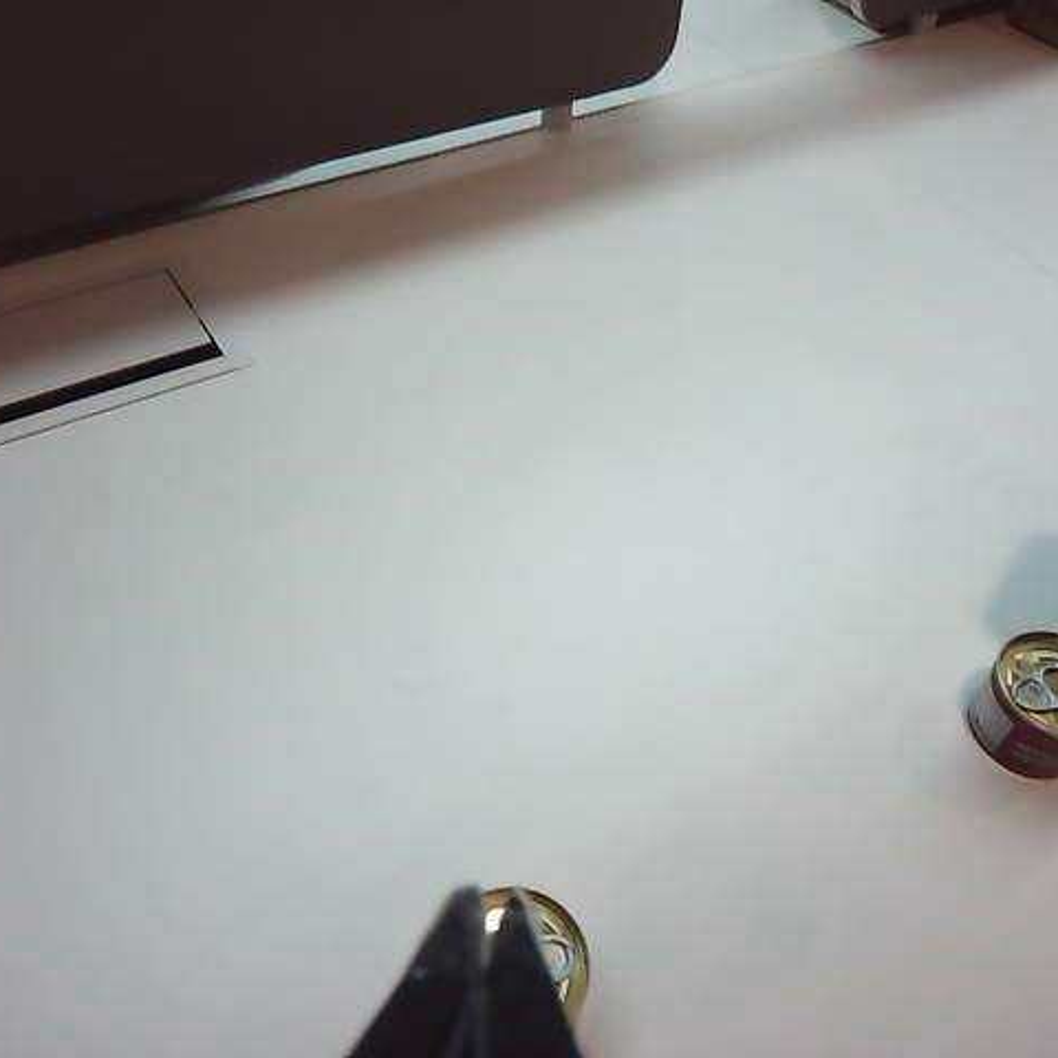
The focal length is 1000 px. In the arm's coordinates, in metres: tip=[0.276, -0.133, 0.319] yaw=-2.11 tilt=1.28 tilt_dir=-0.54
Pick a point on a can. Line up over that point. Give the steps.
Can: pixel (1050, 699)
Spot straight below the gripper: below the image
Error right in the image: about 0.211 m
Error up in the image: about 0.212 m
Image right, in the arm's axes = (cos(yaw), sin(yaw)) = (cos(-2.11), sin(-2.11)) = (-0.513, -0.858)
Image up, in the arm's axes = (-sin(yaw), cos(yaw)) = (0.858, -0.513)
Move = error right * image right + error up * image up = 0.211 * (-0.513, -0.858) + 0.212 * (0.858, -0.513) = (0.074, -0.290) m
Goal = tip + move = (0.276, -0.133) + (0.074, -0.290) = (0.350, -0.423) m
Length of the move = sqrt(0.074^2 + (-0.290)^2) = 0.299 m
Lined up to begin with (within 0.02 m)? 0.299 >= 0.02, so no
